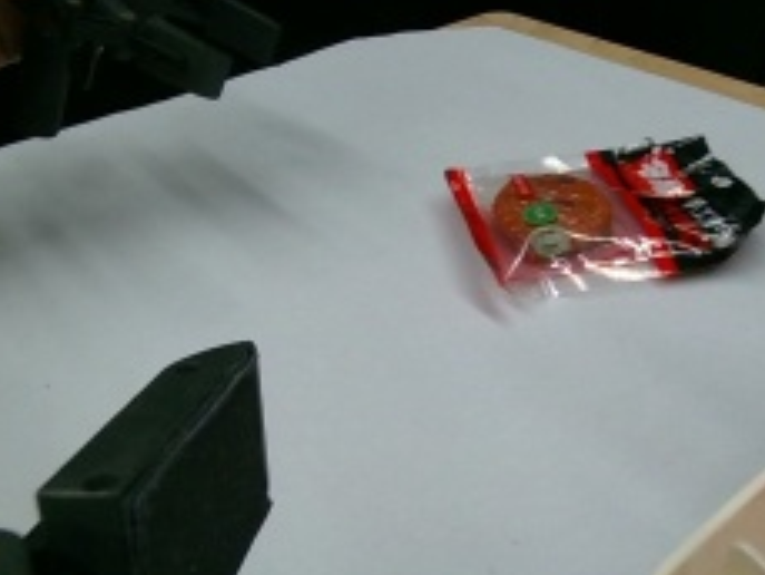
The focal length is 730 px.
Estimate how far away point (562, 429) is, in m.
0.282
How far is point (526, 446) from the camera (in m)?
0.276
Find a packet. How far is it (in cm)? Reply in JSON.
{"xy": [623, 215], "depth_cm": 36.8}
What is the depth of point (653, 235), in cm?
35.7
